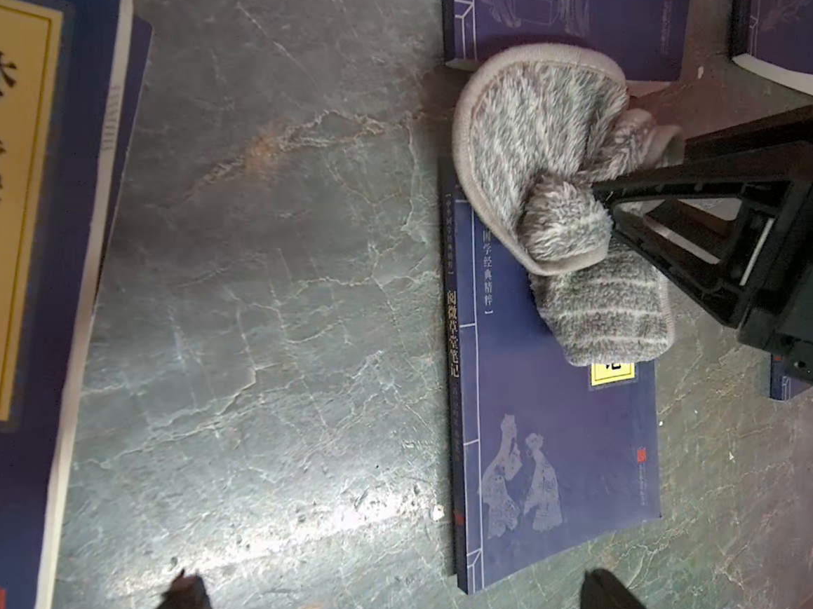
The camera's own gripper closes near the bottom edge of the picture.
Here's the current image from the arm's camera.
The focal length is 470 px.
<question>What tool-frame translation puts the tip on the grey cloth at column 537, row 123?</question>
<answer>Right: 0.061 m, then up: 0.070 m, then forward: 0.157 m.</answer>
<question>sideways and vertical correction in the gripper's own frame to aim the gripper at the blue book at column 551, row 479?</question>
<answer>Right: 0.080 m, then down: 0.087 m.</answer>
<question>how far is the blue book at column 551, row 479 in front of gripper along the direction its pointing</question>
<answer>0.123 m.</answer>
